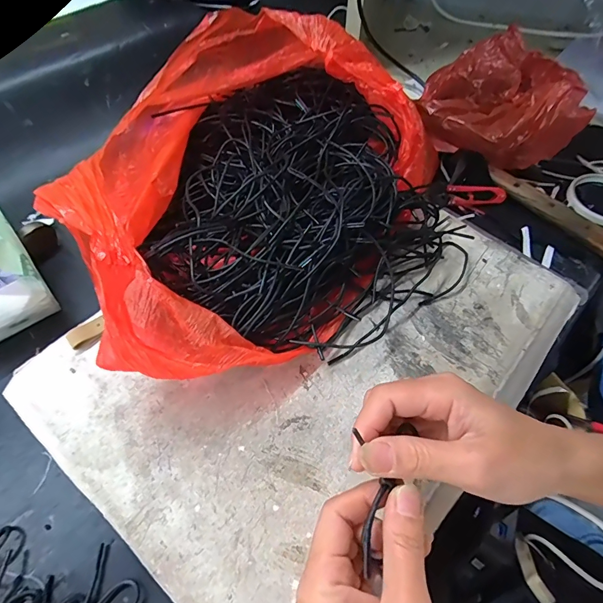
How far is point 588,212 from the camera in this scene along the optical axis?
1.432 feet

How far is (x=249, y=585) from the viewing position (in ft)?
0.801

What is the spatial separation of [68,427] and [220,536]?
0.139m

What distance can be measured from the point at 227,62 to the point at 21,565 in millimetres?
464

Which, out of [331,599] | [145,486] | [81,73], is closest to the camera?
[331,599]

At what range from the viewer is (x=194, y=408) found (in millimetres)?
300

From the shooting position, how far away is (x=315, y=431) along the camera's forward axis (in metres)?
0.293

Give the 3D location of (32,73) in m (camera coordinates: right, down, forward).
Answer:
(-0.312, -0.265, 0.454)

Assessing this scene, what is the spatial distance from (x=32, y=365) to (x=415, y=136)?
15.27 inches

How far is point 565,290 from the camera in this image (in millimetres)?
358

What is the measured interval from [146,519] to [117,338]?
0.124 m

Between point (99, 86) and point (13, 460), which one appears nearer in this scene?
point (13, 460)

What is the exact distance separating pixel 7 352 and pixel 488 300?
1.430ft

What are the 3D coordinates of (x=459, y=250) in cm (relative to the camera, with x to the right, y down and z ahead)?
(15.8, -5.0, 37.9)

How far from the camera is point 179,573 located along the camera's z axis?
0.247 meters

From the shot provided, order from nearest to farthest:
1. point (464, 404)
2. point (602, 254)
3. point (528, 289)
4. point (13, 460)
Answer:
point (464, 404)
point (13, 460)
point (528, 289)
point (602, 254)

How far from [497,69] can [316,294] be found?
0.417 m

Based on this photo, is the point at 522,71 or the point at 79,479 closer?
the point at 79,479

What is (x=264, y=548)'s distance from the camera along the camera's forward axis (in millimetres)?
254

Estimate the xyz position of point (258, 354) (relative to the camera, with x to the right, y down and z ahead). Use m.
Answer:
(-0.031, 0.038, 0.284)

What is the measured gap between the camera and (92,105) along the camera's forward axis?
19.07 inches

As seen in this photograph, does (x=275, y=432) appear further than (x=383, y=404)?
Yes

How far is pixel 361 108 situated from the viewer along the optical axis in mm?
437
